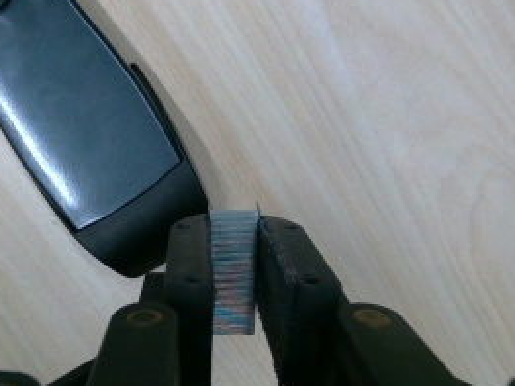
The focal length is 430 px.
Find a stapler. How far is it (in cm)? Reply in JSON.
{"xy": [77, 116], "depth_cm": 13.8}
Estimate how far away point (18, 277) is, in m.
0.163
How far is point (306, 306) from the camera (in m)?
0.073
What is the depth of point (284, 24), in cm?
14.8
